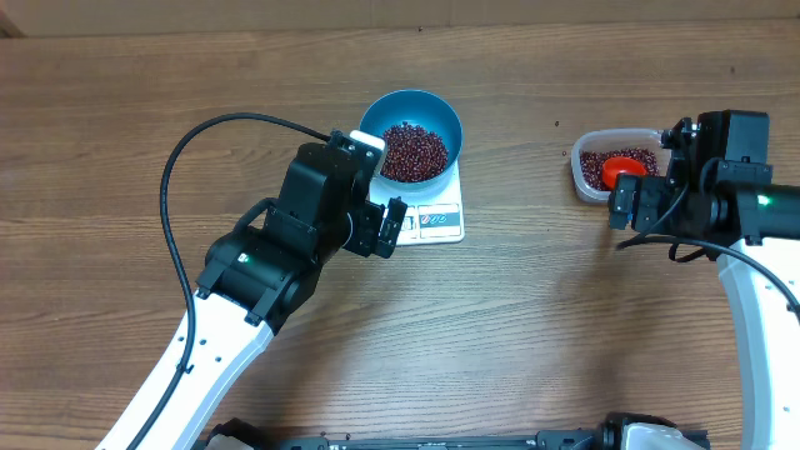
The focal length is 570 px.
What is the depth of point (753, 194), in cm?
47.9
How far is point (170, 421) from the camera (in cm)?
41.4
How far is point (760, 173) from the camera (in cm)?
52.9
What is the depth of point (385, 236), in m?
0.645
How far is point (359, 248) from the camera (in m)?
0.636
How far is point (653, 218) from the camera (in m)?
0.658
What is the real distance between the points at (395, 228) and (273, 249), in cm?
18.8
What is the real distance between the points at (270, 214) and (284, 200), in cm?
2.1
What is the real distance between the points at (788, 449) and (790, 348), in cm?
7.4
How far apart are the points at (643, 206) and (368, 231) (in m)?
0.318
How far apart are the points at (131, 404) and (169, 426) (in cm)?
3.4
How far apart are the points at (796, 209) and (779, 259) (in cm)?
5.2
